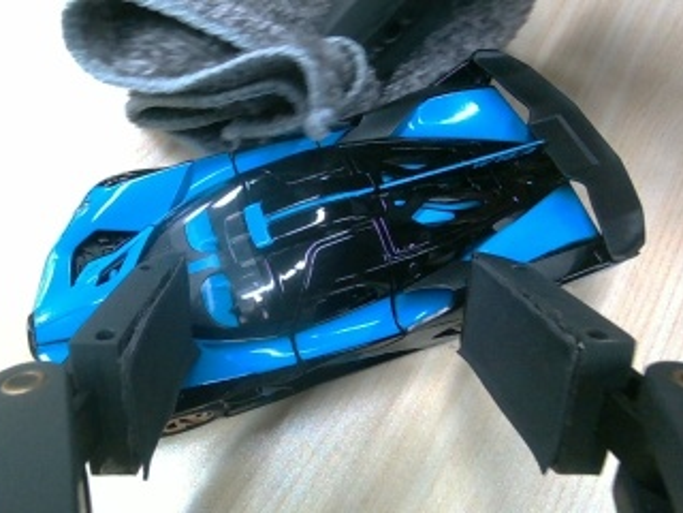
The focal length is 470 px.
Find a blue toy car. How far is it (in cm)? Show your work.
Pixel: (329, 229)
Edge pixels: (288, 139), (365, 364)
Apparent span = sqrt((365 - 288)^2 + (364 - 139)^2) = 238 px
Actual span ≈ 6.3 cm
Distance = focal length * actual span / apparent span = 470 * 6.3 / 238 = 12.4 cm
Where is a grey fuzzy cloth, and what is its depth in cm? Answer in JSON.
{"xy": [237, 75], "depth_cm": 11.9}
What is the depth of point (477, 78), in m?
0.137
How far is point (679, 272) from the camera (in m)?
0.136
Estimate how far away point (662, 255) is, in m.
0.138
